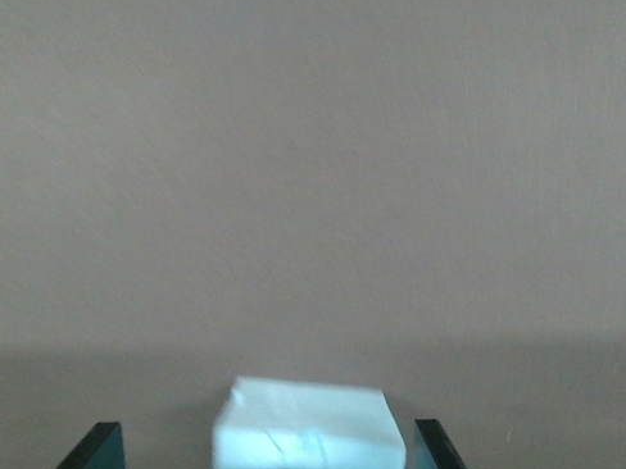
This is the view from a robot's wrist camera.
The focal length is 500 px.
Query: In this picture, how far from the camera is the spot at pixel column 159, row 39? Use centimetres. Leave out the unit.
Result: 20.9
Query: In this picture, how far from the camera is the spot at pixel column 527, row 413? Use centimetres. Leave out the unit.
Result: 20.7
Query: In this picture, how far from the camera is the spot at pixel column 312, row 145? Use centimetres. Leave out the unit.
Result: 20.8
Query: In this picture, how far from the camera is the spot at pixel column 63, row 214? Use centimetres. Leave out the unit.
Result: 20.9
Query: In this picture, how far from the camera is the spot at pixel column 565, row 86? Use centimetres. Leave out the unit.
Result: 20.7
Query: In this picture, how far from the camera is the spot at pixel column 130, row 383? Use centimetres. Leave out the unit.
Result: 20.8
